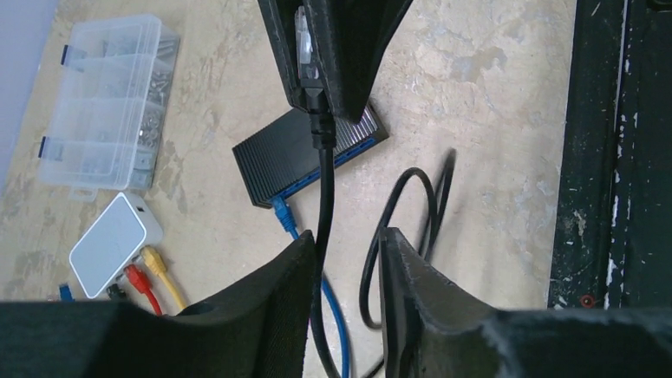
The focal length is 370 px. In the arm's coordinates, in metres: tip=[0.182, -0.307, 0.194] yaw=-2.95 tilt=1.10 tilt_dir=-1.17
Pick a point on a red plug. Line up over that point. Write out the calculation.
Red plug: pixel (138, 277)
Going straight down, the gripper lands at: (439, 247)
Gap right in the image ≈ -0.317 m
Gap up in the image ≈ -0.033 m
Image right, in the arm's axes = (cos(yaw), sin(yaw)) = (cos(-2.95), sin(-2.95)) = (-0.982, -0.190)
Image up, in the arm's axes = (-sin(yaw), cos(yaw)) = (0.190, -0.982)
Move = gap right × image right + gap up × image up = -0.317 × (-0.982, -0.190) + (-0.033) × (0.190, -0.982) = (0.305, 0.093) m
Goal = tip + move = (0.182, -0.307) + (0.305, 0.093) = (0.487, -0.214) m
Length of the move = √(0.305² + 0.093²) = 0.319 m
Already lined up (within 0.02 m)? 0.319 ≥ 0.02, so no
